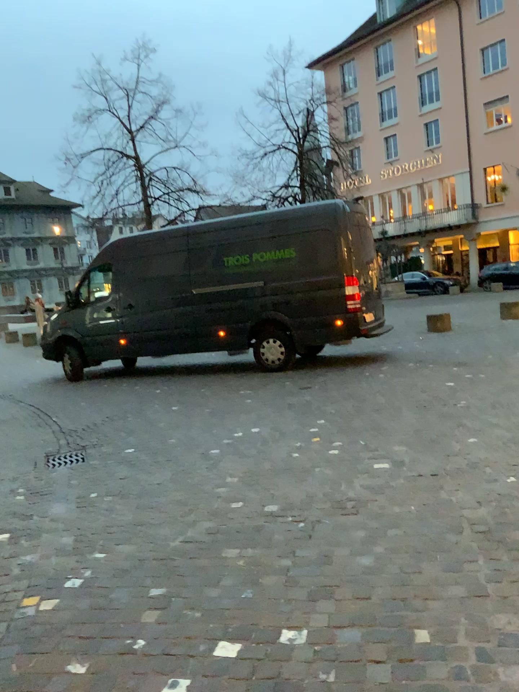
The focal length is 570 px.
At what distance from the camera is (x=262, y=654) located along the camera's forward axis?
2.17 m

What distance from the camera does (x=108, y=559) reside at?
10.4 feet

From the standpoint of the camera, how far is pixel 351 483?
3.92m

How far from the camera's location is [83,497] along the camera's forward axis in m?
4.32

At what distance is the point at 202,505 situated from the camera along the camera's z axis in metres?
3.85

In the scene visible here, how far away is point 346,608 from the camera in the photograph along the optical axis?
2.42 m

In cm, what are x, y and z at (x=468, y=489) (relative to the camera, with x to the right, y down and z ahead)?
(129, 93, 354)

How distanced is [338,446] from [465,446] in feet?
3.37

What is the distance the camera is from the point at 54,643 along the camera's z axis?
2.40m

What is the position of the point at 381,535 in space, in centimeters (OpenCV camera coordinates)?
(66, 105, 306)

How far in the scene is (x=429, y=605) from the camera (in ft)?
7.75

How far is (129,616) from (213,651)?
51 cm

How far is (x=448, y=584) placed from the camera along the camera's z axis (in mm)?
2498

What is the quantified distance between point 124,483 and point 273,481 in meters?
1.24

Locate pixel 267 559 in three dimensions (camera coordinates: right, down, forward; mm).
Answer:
(48, 1135, 2943)

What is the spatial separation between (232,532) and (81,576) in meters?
0.85
